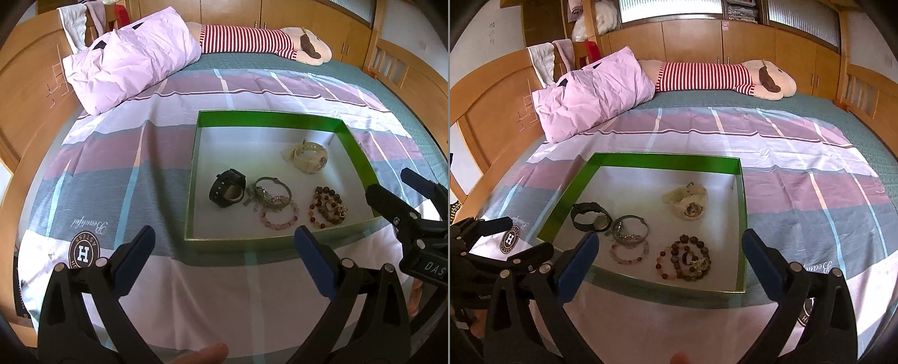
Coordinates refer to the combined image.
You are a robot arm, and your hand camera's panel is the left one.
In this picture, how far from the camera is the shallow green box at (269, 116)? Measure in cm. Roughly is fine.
About 27 cm.
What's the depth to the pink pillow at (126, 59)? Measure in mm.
Roughly 377 mm from the viewpoint.
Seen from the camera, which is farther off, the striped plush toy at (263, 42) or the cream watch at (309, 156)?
The striped plush toy is further away.
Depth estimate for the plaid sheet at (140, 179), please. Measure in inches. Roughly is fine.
11 in from the camera.
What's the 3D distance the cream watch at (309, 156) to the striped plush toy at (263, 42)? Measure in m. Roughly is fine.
It's about 0.80 m.
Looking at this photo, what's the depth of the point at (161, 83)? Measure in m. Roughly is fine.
0.50 m, roughly.
